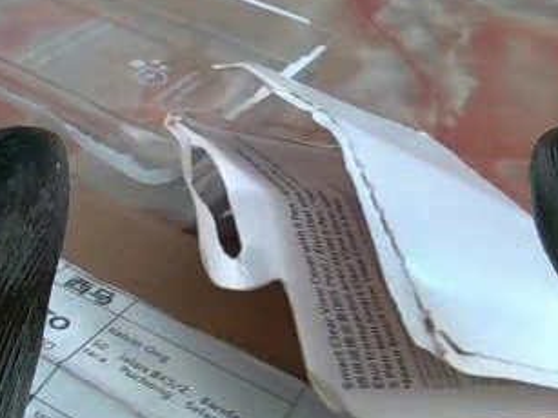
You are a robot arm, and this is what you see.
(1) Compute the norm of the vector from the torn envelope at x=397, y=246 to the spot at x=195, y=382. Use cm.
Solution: Roughly 4.7 cm
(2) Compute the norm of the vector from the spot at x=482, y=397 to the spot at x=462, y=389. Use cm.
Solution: Roughly 0.4 cm
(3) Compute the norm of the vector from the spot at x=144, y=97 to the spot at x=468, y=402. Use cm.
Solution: Roughly 13.9 cm
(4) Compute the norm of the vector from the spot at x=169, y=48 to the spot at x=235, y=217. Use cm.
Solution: Roughly 12.7 cm
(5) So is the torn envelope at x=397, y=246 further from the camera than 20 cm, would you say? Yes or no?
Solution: No
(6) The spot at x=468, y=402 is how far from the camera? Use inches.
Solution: Roughly 5.4 in
